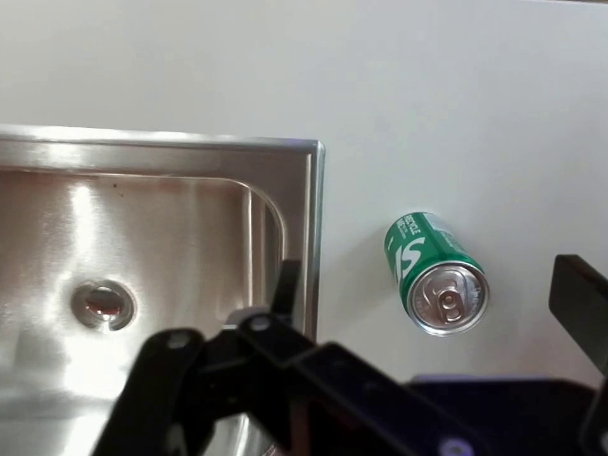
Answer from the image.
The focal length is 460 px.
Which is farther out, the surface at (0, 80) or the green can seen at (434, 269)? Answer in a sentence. Comparing the green can seen at (434, 269) and the surface at (0, 80), the more distant object is the surface at (0, 80).
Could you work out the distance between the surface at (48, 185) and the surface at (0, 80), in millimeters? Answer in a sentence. The segment joining the surface at (48, 185) and the surface at (0, 80) has a length of 97 mm.
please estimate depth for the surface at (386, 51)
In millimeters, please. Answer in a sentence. As far as I can tell, the surface at (386, 51) is 353 mm from the camera.
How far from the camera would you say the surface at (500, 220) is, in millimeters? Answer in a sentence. Looking through the camera, the surface at (500, 220) is about 391 mm away.
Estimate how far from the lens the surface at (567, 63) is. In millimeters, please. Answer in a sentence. Along the camera's viewing axis, the surface at (567, 63) is 349 mm out.
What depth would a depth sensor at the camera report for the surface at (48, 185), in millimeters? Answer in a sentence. The surface at (48, 185) lies at roughly 434 mm from the camera.
